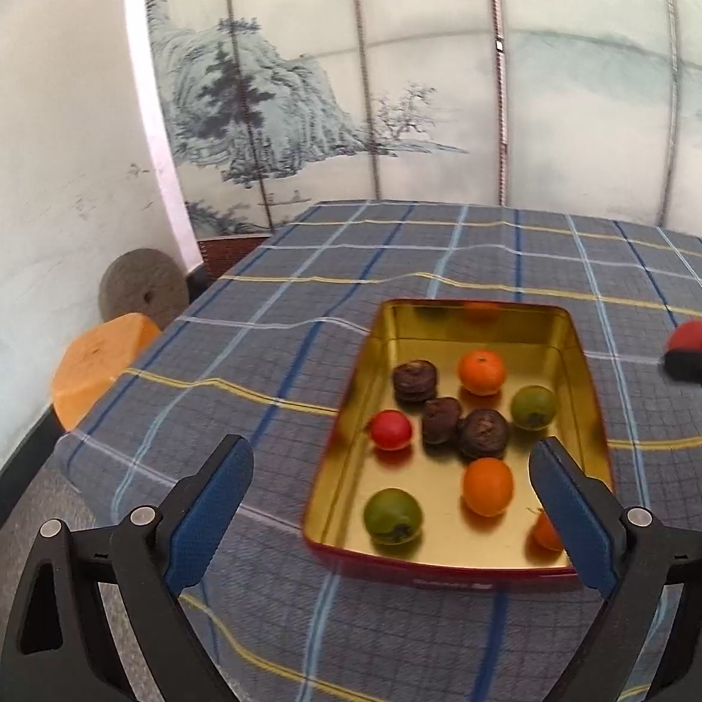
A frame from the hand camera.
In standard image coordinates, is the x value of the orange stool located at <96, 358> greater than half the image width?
No.
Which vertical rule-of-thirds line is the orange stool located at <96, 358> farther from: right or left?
Right.
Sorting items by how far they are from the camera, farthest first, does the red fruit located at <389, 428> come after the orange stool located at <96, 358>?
Yes.
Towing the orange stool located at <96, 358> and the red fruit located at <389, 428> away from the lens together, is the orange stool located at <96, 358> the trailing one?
No.
